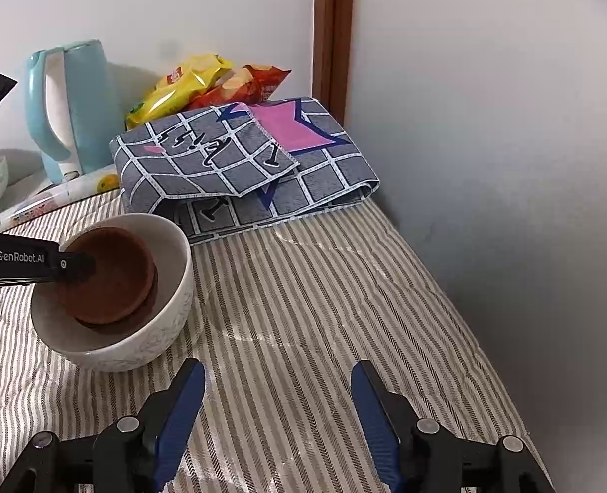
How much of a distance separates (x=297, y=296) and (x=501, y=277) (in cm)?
25.4

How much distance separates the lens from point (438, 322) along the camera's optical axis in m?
0.232

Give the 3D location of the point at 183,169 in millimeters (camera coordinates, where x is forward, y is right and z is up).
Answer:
(291, -120, 82)

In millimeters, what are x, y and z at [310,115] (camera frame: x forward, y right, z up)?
(359, 12, 164)

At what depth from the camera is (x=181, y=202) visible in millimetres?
281

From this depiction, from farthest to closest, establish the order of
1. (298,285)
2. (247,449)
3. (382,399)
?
1. (298,285)
2. (247,449)
3. (382,399)

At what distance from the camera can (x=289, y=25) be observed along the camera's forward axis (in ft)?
1.523

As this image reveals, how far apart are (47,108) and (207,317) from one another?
35.2 centimetres

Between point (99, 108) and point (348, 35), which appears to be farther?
point (348, 35)

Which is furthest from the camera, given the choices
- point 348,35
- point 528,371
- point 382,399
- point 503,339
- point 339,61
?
point 339,61

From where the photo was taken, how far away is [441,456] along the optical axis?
58mm

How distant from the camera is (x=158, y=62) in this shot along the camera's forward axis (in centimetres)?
41.8

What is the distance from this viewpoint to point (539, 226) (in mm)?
251

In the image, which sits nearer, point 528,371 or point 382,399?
point 382,399

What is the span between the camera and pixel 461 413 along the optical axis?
0.176 meters

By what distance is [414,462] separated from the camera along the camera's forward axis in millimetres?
60

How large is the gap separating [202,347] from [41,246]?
0.425ft

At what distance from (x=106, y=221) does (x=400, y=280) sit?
252 mm

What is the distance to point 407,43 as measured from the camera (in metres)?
0.352

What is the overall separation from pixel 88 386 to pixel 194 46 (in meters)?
0.525

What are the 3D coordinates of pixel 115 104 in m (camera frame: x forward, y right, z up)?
(0.347, -0.259, 0.215)

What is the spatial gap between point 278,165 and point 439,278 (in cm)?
28.6

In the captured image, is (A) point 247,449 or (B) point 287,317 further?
(B) point 287,317
